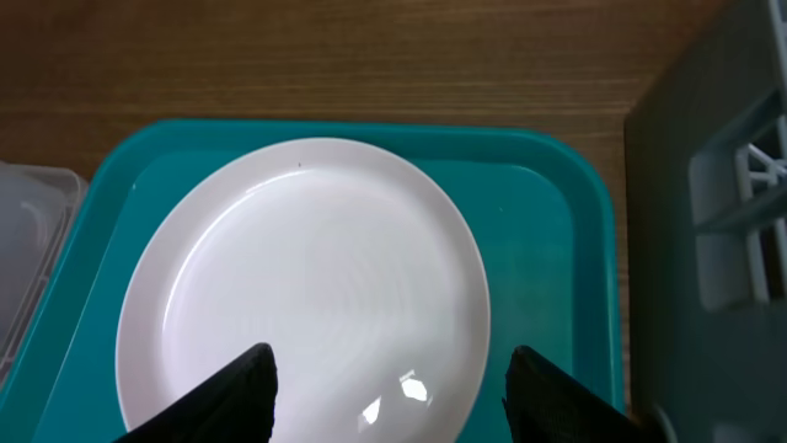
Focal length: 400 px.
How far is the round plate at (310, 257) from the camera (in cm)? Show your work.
Real size ≈ 18.6 cm
Opposite edges: (128, 290), (487, 290)
Size in the image = 487 − 128 = 359 px
Depth = focal length × real size / size in the image = 400 × 18.6 / 359 = 20.7 cm
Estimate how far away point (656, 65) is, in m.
0.239
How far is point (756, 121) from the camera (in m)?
0.129
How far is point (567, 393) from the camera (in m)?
0.069
